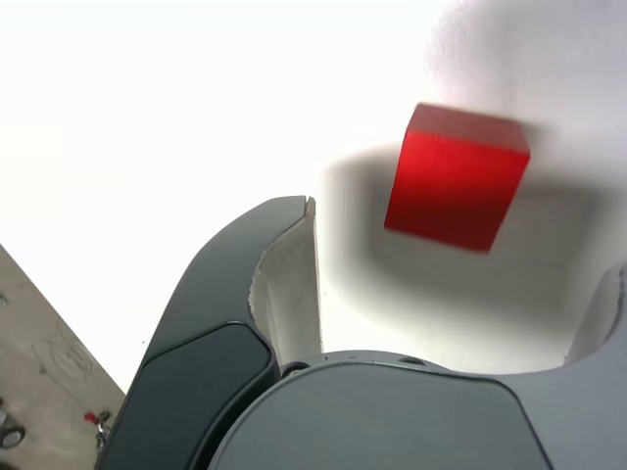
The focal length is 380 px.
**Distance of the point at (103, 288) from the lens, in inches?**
12.0 in

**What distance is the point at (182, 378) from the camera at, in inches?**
2.6 in

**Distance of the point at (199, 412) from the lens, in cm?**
6.0 cm

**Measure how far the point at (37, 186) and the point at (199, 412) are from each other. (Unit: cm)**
27.4 cm

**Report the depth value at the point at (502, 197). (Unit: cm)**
12.9 cm

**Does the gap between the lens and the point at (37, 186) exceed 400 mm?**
no

